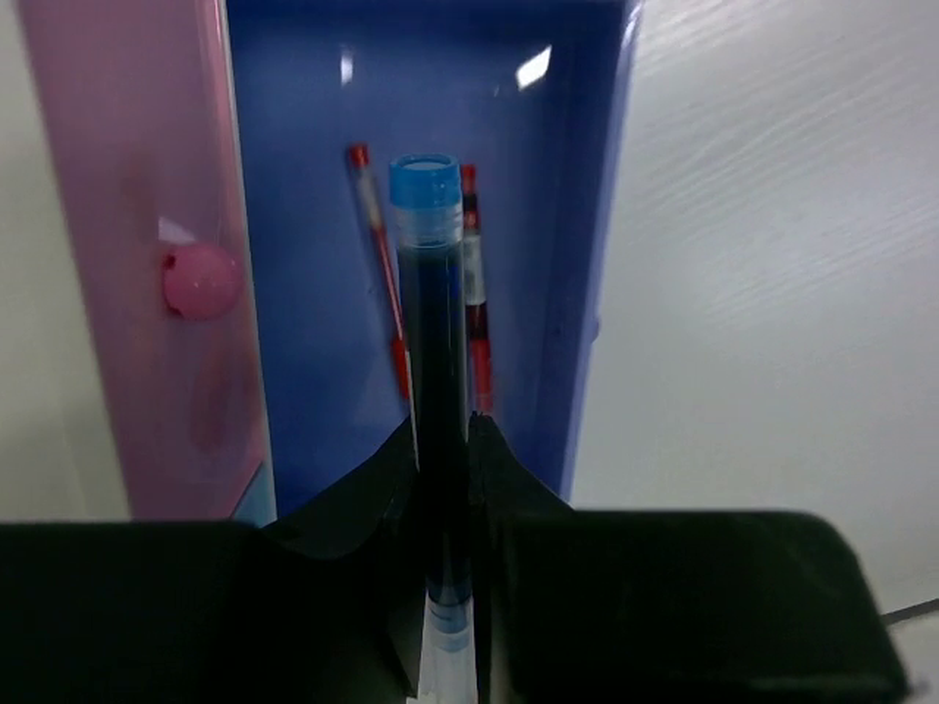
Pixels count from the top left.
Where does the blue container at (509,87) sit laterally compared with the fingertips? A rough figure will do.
Right: 2 centimetres.

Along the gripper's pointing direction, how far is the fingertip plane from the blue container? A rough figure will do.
About 14 centimetres.

